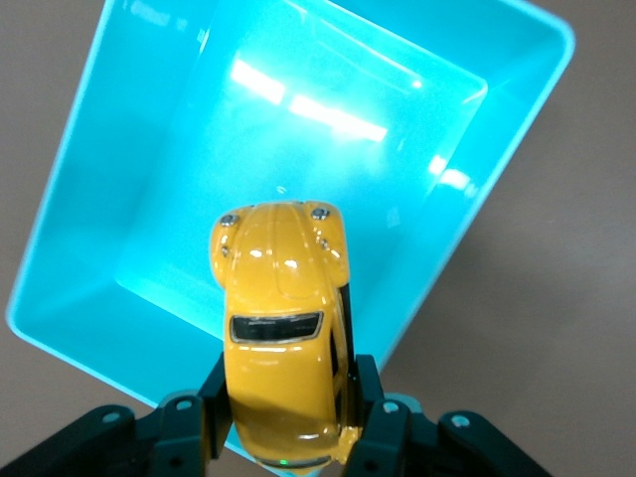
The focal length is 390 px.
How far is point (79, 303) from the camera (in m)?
0.316
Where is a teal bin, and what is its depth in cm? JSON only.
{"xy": [385, 109], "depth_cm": 30.5}
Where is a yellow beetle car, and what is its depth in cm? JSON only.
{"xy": [279, 260], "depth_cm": 12.8}
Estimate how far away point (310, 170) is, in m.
0.322
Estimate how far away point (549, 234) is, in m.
0.311
